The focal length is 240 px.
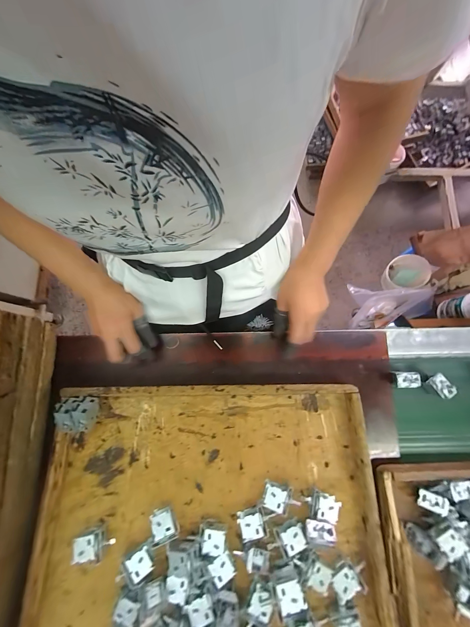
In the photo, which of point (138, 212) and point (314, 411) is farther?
point (314, 411)

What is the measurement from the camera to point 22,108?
0.425 feet

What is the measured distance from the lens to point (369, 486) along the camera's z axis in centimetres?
35.7

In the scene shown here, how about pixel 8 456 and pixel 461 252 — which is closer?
pixel 8 456

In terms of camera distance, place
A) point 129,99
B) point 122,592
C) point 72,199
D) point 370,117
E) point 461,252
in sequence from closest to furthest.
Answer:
point 129,99 < point 72,199 < point 370,117 < point 122,592 < point 461,252

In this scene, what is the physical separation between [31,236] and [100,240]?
0.20 meters

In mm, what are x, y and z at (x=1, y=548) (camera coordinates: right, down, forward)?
(-322, 324, 335)

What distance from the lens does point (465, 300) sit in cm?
75.5

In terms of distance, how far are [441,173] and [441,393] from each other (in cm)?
128.3

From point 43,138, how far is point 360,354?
1.594 feet

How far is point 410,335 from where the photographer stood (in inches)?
17.94

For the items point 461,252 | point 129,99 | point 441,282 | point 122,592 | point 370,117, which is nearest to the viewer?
point 129,99

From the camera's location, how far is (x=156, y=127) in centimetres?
14.5

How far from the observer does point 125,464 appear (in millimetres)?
392

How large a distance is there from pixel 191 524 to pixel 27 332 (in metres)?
0.39

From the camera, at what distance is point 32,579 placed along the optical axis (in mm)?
332

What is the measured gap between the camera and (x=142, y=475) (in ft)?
1.28

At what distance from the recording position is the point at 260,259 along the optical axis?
1.196 ft

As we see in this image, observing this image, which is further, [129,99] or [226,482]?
[226,482]

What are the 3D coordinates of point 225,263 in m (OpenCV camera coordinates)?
(-0.013, -0.071, 0.344)

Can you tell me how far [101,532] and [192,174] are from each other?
0.48m

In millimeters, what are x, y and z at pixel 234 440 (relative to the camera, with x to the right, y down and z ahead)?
(-1, 210, 403)

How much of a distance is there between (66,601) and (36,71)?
591 millimetres
